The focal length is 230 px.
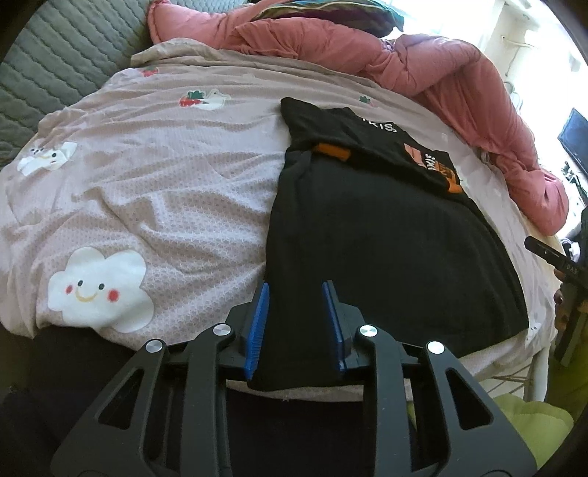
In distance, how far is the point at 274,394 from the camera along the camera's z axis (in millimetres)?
135

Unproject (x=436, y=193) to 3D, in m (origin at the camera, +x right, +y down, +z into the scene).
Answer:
(0.239, -0.068, 0.321)

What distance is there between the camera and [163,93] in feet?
1.036

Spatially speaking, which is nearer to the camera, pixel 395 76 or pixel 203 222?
pixel 203 222

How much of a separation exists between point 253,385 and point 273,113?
38.3cm

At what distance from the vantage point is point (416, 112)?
57.3 cm

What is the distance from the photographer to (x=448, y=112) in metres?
0.580

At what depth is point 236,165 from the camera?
230 millimetres

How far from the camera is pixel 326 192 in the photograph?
0.213 m

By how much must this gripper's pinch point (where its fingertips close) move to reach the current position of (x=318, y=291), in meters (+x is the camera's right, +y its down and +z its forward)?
(0.018, 0.006, 0.028)

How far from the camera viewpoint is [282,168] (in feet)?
0.807

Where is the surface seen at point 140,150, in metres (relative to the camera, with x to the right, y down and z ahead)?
(-0.189, -0.104, 0.219)

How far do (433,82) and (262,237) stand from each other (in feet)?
2.561

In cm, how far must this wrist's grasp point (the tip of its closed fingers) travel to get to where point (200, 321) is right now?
6.4

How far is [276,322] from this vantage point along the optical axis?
0.141 metres

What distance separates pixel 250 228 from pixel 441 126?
75.7 cm

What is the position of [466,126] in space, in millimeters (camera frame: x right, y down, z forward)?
(613, -381, 558)

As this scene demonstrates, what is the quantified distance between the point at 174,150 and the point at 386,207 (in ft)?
0.835

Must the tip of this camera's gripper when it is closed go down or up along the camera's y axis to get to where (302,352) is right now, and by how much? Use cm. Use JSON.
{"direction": "down", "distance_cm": 4.4}

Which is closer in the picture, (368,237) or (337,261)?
(337,261)

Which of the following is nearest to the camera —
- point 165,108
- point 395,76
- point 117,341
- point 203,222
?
point 117,341

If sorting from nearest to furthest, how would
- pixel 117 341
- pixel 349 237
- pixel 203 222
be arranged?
pixel 117 341 < pixel 203 222 < pixel 349 237

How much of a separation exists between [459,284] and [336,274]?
15.7 centimetres

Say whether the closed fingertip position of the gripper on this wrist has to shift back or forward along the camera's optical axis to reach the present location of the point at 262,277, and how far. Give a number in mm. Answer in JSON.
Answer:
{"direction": "forward", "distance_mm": 30}

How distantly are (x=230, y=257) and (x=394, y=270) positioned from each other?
0.140 metres

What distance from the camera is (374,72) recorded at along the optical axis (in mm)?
544
